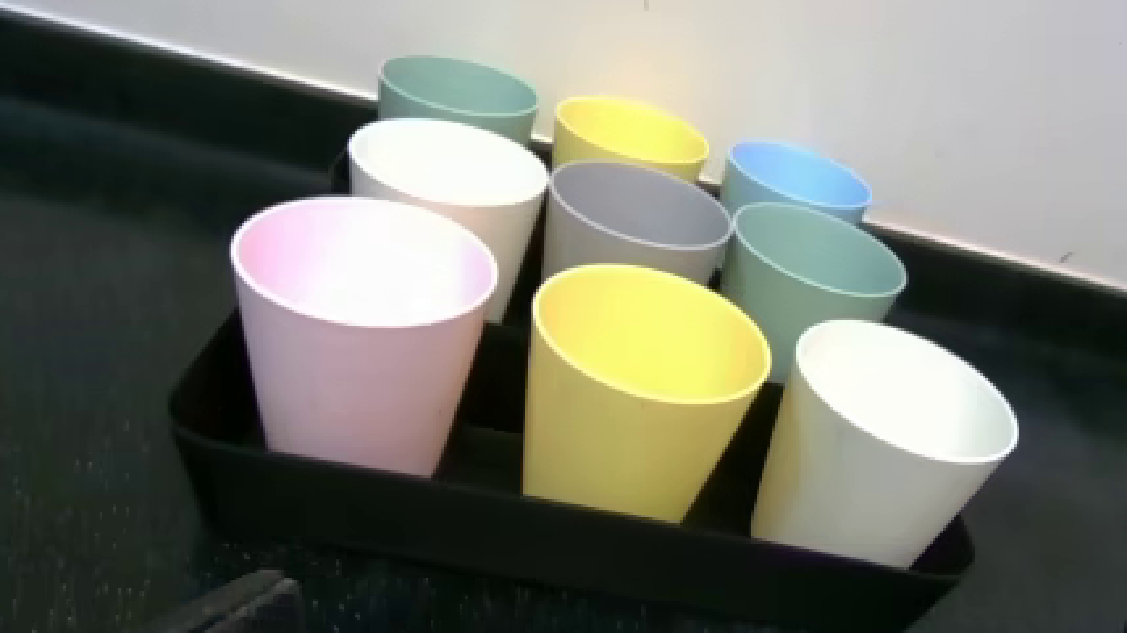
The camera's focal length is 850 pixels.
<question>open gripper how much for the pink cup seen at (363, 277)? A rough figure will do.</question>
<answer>approx. 3 in</answer>
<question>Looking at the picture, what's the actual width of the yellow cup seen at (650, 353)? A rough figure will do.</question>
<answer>approx. 3 in</answer>
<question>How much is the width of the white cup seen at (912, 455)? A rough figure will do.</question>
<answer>approx. 3 in</answer>
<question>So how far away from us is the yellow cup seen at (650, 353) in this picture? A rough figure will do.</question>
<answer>approx. 13 in</answer>
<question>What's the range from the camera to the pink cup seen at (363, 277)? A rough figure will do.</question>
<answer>approx. 12 in</answer>
